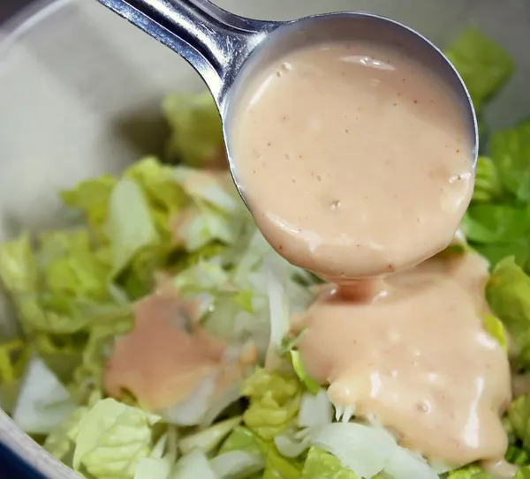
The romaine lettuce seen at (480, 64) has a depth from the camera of 310 millimetres.
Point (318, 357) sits 268 millimetres from the camera.
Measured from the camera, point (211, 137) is 323 millimetres away.
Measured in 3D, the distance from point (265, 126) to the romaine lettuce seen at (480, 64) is 86 millimetres.
